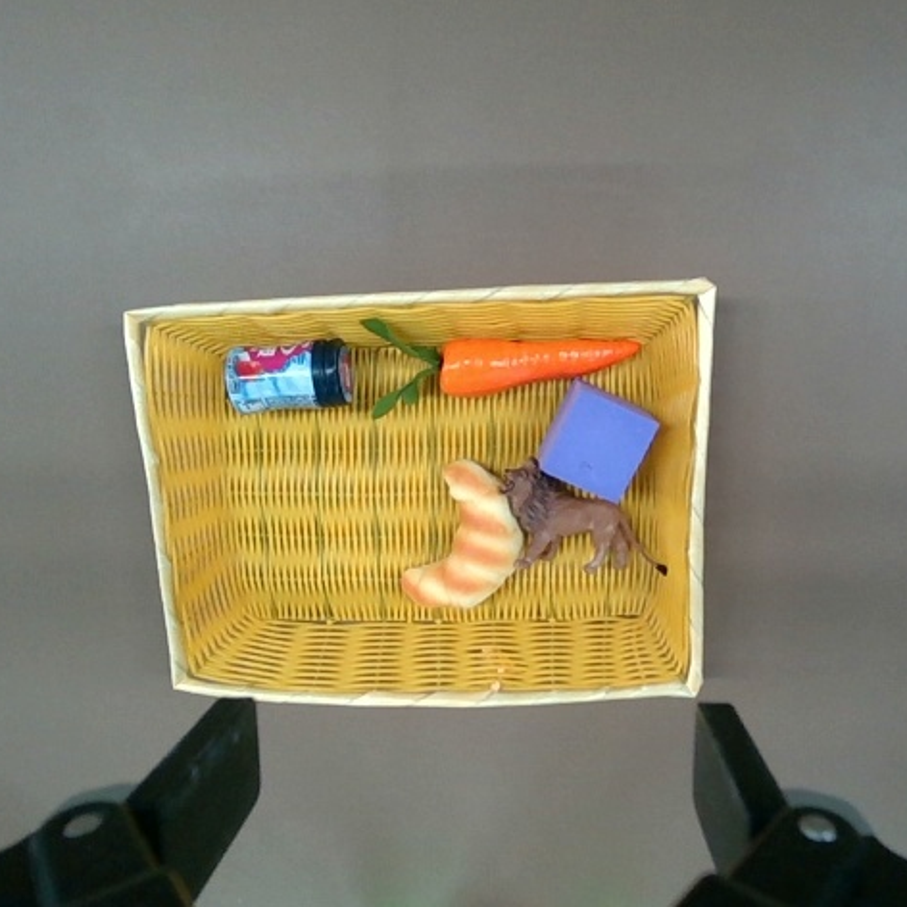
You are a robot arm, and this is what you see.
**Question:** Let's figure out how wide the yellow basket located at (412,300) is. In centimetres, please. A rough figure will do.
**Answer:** 38 cm

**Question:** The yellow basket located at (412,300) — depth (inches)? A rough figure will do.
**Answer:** 19 in

